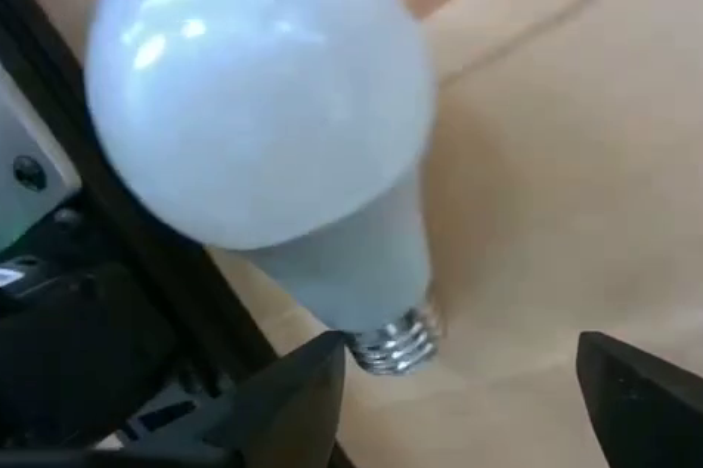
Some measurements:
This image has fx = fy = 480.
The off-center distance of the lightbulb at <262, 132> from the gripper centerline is 3.0cm left.
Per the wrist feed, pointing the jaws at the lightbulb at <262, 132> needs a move up.
